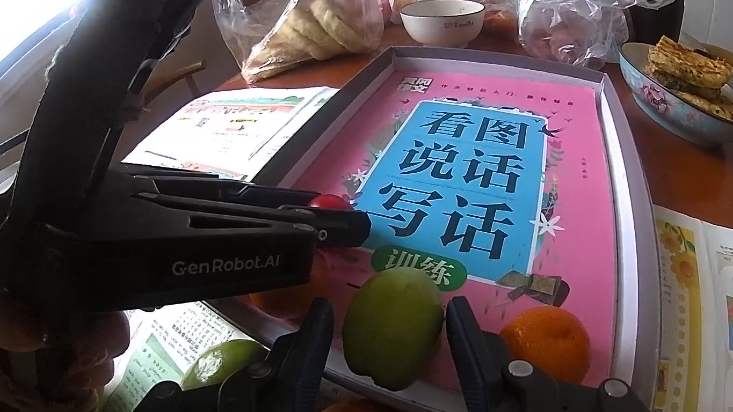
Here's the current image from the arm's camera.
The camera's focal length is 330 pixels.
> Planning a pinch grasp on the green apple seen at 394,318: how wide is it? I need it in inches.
I'd put it at 1.4 in.
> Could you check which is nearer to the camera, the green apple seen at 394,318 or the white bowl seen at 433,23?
It looks like the green apple is nearer.
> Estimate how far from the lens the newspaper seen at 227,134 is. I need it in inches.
About 12.8 in from the camera.
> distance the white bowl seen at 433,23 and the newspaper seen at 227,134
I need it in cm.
Somewhere around 27.4 cm.
